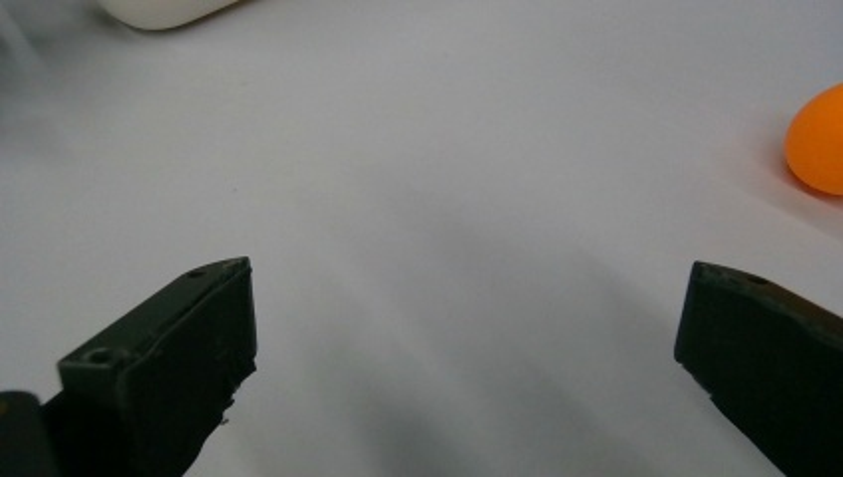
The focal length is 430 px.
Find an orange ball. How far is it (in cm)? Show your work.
Pixel: (816, 134)
Opposite edges: (814, 98), (814, 187)
Size in pixels = 187 - 98 = 89 px
Real size ~ 3.1 cm
Distance from the camera = focal length * real size / size in pixels = 430 * 3.1 / 89 = 15.0 cm
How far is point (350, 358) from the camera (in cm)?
13.5
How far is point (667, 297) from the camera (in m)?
0.139
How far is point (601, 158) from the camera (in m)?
0.175
